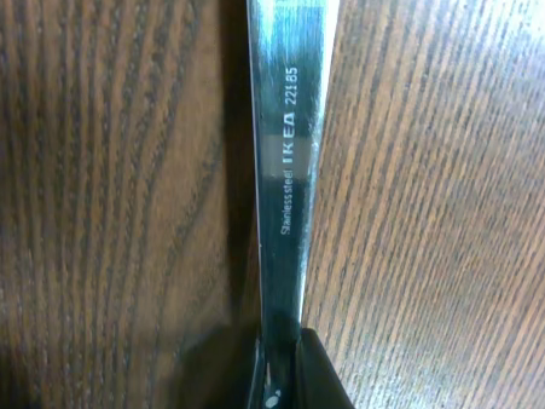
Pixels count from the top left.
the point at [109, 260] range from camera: 85 millimeters
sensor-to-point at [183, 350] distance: 95 millimeters
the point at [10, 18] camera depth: 67 millimeters
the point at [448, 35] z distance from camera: 72 millimeters
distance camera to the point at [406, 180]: 83 millimeters
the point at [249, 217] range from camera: 83 millimeters
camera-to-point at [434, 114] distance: 78 millimeters
